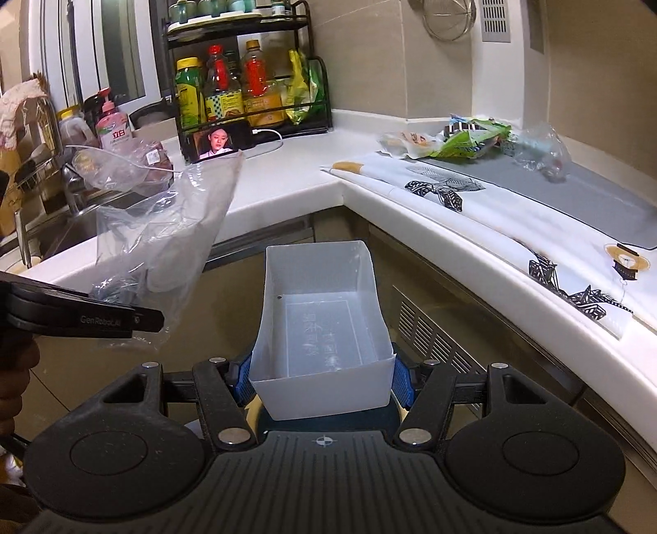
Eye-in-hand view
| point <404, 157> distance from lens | 0.477 metres |
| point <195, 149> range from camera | 0.663 metres |
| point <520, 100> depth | 0.516 metres |
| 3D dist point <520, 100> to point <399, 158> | 0.377 metres |
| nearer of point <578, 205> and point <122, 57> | Point <578, 205> |
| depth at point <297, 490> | 0.043 metres |
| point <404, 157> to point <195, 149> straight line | 0.508 metres |
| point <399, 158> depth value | 0.477 metres |
